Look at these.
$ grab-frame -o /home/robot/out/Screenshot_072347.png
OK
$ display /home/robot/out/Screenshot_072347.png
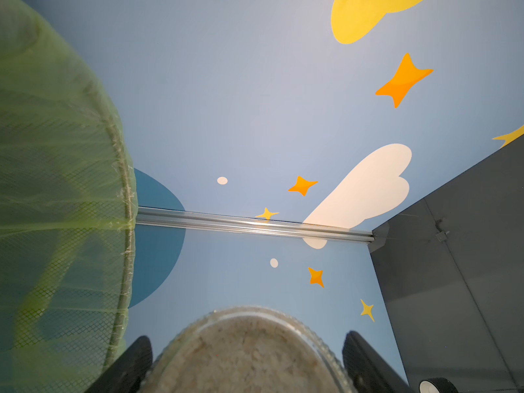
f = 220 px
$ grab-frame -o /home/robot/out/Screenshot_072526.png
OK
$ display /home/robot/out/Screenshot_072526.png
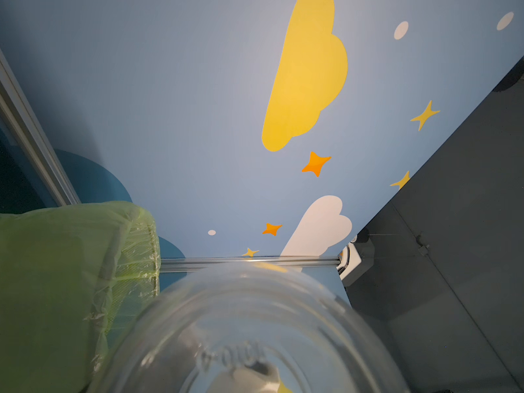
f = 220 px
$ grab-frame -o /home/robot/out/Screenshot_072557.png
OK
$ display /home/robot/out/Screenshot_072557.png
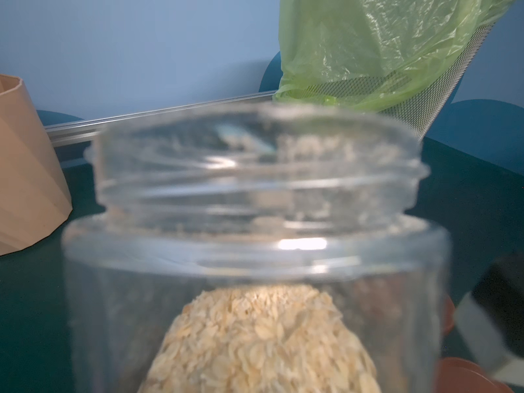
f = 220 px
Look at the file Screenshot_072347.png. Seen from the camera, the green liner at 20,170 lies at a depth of 15.4 centimetres.
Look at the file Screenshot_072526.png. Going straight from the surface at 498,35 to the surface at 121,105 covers 64.2 centimetres.
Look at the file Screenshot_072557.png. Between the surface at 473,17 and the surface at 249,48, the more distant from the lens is the surface at 249,48.
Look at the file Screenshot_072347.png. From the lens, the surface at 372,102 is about 38.3 centimetres away.
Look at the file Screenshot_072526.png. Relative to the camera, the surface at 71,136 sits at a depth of 39.1 centimetres.
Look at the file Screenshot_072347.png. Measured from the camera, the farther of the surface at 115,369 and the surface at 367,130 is the surface at 367,130.
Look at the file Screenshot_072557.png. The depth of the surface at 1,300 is 22.5 centimetres.
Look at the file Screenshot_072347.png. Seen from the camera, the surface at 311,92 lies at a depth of 35.6 centimetres.
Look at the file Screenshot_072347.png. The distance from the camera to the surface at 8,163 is 14.7 centimetres.
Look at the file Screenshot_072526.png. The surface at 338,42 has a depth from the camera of 37.3 centimetres.
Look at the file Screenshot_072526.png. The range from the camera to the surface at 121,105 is 37.4 centimetres.
